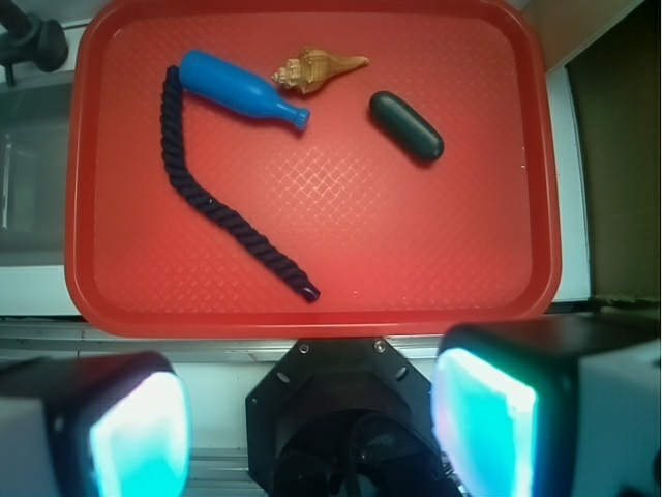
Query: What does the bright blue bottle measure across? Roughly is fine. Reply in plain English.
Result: A gripper closing on the bright blue bottle needs an opening of about 32 mm.
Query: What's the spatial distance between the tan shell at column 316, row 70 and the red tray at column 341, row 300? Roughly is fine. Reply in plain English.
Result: The distance from the tan shell to the red tray is 183 mm.
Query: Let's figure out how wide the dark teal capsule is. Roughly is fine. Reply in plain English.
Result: The real-world width of the dark teal capsule is close to 27 mm.
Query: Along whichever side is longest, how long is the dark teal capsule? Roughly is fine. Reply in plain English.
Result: Lengthwise, the dark teal capsule comes in at around 73 mm.
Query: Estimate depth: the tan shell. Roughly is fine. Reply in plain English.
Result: The depth at the tan shell is 262 mm.
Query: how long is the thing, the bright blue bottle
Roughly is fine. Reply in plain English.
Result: At its longest, the bright blue bottle measures roughly 111 mm.
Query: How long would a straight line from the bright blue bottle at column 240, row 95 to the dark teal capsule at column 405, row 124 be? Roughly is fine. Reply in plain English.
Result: A string stretched from the bright blue bottle to the dark teal capsule would measure 132 mm.
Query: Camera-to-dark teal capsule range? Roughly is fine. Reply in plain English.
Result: The dark teal capsule is at a depth of 269 mm.
